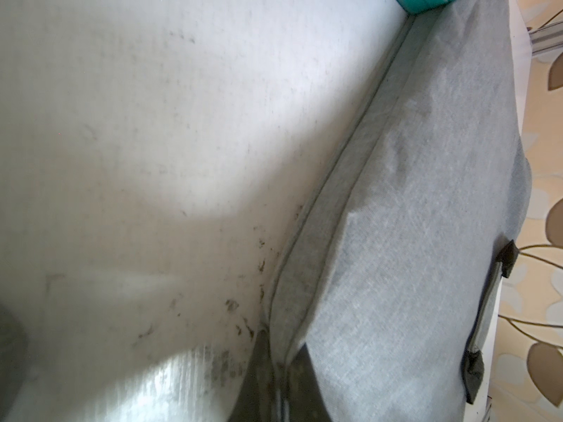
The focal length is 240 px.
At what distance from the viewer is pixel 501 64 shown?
18.4cm

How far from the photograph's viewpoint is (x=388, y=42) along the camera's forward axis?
0.475ft

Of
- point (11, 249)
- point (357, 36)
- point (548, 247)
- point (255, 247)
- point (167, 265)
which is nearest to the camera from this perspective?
point (11, 249)

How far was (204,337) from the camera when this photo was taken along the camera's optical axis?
3.93 inches

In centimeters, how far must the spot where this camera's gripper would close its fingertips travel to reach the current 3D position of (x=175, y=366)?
4.3

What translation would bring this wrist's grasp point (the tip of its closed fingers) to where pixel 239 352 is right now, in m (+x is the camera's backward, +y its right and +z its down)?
(-0.016, -0.019, 0.013)

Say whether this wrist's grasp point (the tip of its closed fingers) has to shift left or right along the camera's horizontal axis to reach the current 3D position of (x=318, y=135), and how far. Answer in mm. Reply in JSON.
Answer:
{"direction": "right", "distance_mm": 19}

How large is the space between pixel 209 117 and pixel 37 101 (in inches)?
1.85

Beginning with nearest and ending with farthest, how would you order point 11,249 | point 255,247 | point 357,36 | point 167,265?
point 11,249, point 167,265, point 255,247, point 357,36

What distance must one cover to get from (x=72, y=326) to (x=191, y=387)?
51 mm

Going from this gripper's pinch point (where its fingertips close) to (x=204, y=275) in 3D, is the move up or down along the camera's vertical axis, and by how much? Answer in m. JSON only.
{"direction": "up", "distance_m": 0.025}

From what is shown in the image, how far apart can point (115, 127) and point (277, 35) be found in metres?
0.074

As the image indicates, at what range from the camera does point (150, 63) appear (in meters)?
0.077

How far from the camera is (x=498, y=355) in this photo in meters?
0.540

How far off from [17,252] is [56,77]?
46 millimetres

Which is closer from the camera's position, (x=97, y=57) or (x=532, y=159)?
(x=97, y=57)

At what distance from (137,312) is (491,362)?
0.712 m

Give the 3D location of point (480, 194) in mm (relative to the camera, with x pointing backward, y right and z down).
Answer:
(-180, 152, -11)

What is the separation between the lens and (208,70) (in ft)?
0.286

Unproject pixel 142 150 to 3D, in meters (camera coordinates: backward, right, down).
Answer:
(-0.078, -0.046, -0.019)

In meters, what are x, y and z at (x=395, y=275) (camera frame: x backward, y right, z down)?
(-0.114, 0.055, 0.029)

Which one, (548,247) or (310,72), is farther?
(548,247)

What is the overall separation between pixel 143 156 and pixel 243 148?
37 mm

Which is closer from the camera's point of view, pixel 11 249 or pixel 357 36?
pixel 11 249

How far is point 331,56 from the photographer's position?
0.396 ft

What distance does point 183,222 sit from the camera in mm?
89

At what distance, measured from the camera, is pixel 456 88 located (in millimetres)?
140
